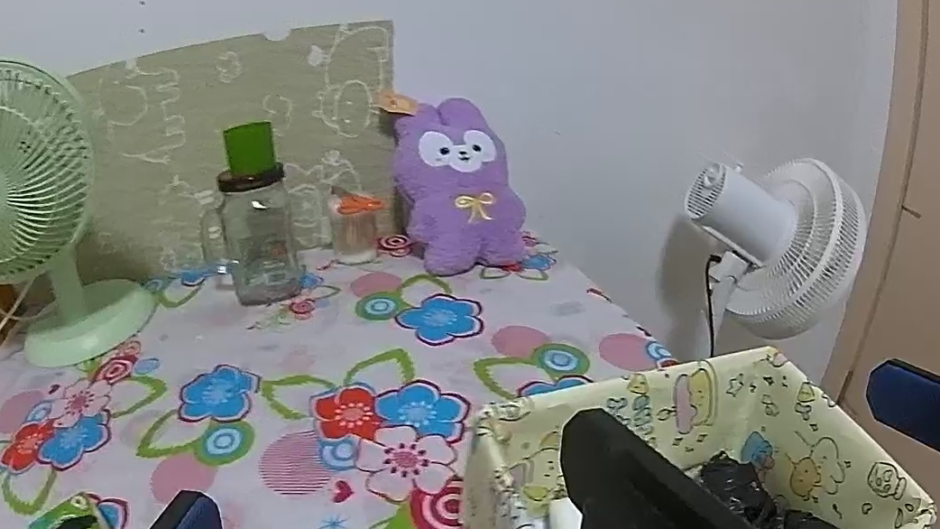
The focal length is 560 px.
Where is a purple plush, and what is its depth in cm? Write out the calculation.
Location: (448, 162)
Edge pixels: (408, 198), (507, 174)
Size in pixels = √((507 - 408)² + (198 - 174)²) = 102 px
Actual size ≈ 11.7 cm
Depth = focal length · actual size / size in pixels = 560 · 11.7 / 102 = 64.2 cm
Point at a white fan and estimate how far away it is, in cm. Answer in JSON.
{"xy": [794, 227], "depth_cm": 67.2}
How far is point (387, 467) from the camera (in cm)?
36.5
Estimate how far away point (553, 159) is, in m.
0.740
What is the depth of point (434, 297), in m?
0.567
